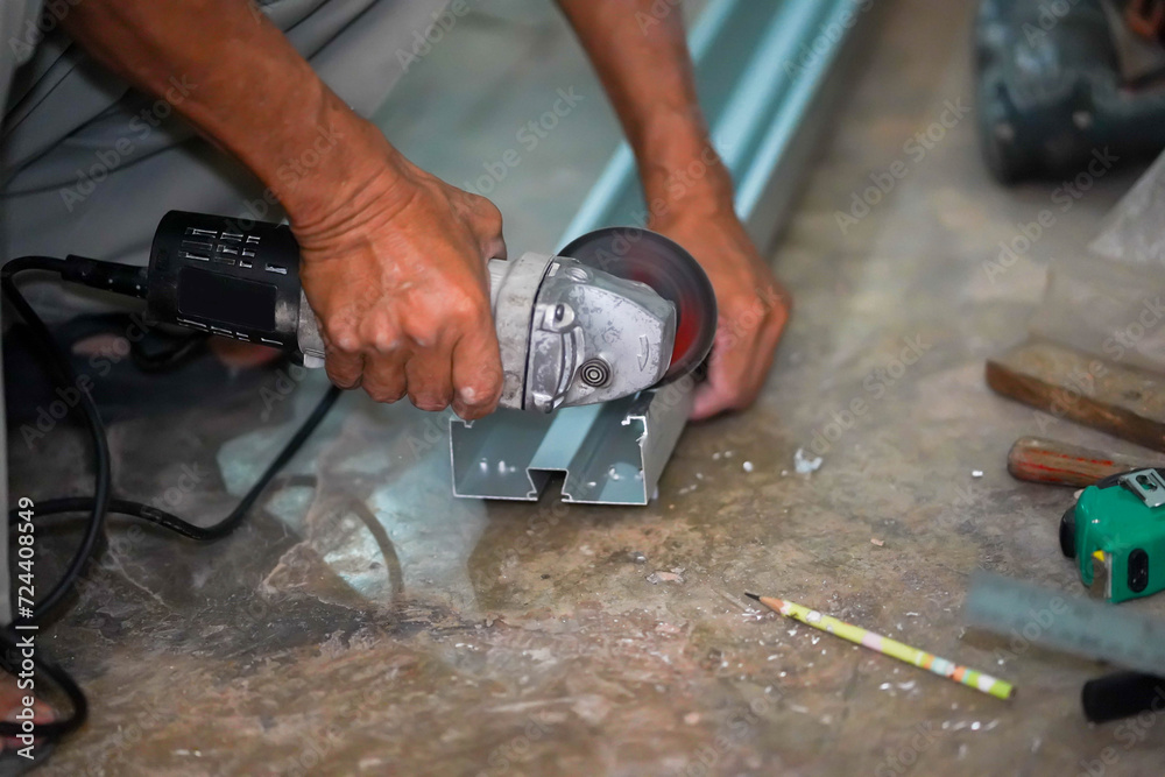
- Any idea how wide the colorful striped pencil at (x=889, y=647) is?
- 7 mm
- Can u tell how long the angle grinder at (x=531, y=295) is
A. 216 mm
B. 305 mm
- B
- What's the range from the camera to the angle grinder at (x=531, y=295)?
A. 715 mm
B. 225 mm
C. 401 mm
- A
